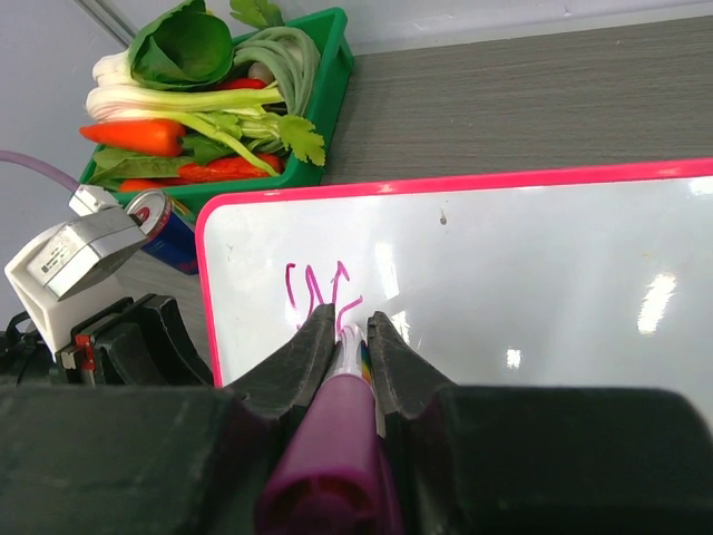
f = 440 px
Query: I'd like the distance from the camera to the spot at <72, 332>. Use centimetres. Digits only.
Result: 22.5
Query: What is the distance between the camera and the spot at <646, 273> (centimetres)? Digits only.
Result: 14.5
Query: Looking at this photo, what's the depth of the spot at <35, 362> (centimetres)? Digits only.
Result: 23.5
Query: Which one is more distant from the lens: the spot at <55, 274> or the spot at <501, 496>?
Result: spot at <55, 274>
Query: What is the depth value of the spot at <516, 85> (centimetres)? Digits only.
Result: 42.0
